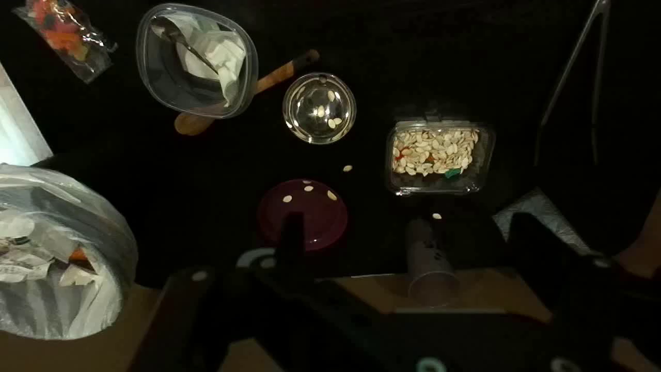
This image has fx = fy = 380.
point (260, 17) depth: 0.60 meters
farther from camera (point (391, 28) vs point (459, 325)): point (391, 28)
point (465, 57) observed depth: 0.63 meters
camera-to-point (56, 47) distance: 0.62 meters
sensor-to-point (412, 148) distance: 0.69 meters
direct distance point (260, 17)–point (412, 148): 0.34 meters
d(point (459, 325), point (443, 119)): 0.64 meters
